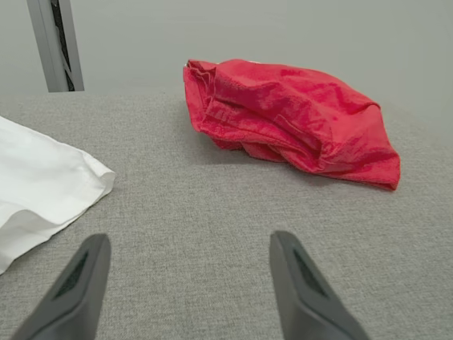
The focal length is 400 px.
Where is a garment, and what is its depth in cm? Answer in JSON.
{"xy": [275, 111], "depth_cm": 28.1}
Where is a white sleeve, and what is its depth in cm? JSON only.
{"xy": [18, 183], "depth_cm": 25.7}
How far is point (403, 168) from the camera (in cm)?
31.5
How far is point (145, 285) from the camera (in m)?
0.21
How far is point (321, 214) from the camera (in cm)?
26.1
